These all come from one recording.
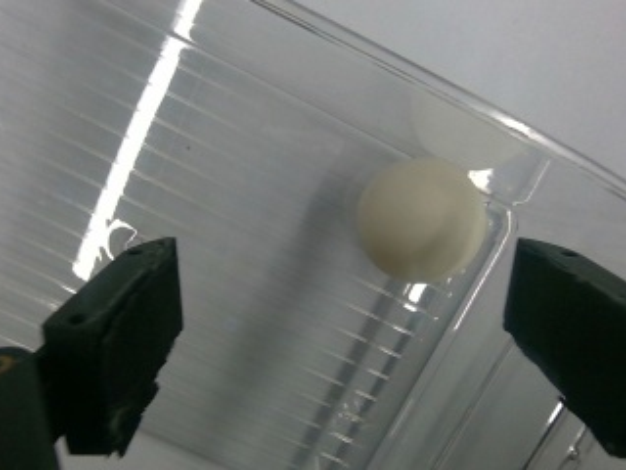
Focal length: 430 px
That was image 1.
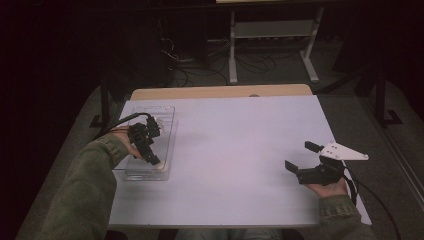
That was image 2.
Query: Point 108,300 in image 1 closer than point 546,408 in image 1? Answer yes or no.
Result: yes
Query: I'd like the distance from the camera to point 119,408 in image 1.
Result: around 7 centimetres
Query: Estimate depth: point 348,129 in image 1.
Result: around 16 centimetres
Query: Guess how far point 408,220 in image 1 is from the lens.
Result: around 15 centimetres
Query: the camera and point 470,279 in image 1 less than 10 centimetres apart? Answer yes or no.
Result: no
